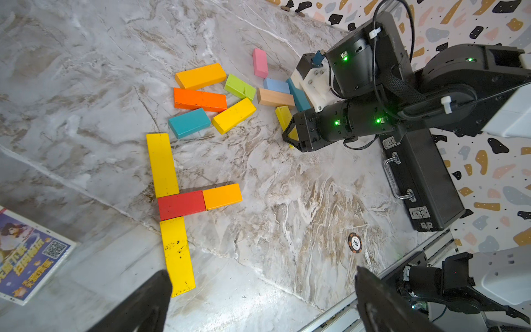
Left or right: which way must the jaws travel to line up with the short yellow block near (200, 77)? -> I'm going with left.
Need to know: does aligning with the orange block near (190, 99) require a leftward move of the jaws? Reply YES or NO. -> YES
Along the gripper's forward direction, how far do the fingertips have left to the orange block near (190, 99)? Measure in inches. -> About 10.8 in, forward only.
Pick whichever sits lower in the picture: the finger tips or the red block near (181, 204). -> In the picture, the finger tips appear lower than the red block near (181, 204).
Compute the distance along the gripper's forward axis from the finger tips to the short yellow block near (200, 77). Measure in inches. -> Something like 12.3 in.
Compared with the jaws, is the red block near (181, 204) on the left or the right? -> That's left.
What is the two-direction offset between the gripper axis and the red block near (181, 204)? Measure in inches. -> Go 4.5 in left and 2.7 in down.
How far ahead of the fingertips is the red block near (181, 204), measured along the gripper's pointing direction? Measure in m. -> Around 0.155 m forward.
